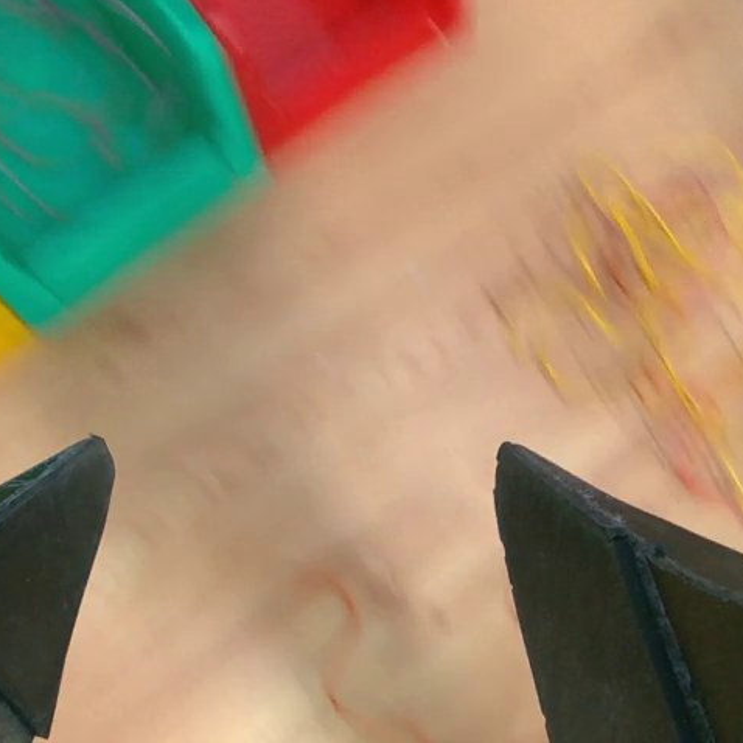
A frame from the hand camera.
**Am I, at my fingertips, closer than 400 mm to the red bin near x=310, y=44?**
Yes.

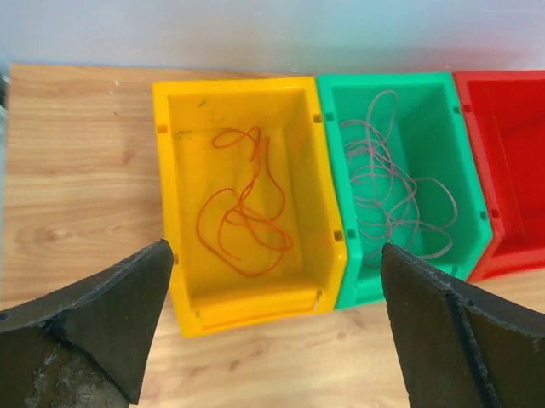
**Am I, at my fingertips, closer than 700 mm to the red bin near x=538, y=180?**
Yes.

